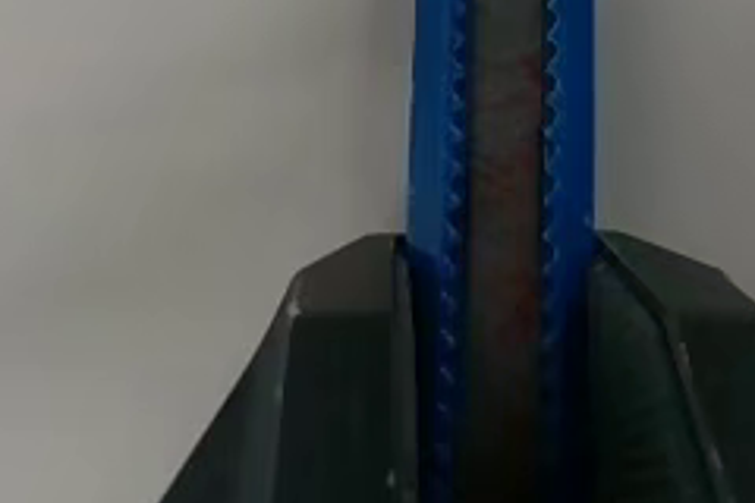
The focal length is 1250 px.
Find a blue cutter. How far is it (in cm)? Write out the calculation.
Location: (501, 67)
Edge pixels: (411, 132), (593, 134)
Size in pixels = sqrt((593 - 411)**2 + (134 - 132)**2) = 182 px
True size ~ 1.4 cm
Depth = focal length * true size / size in pixels = 1250 * 1.4 / 182 = 9.6 cm
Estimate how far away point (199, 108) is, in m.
0.113
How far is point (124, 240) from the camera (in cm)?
11.0
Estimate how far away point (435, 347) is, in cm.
8.9
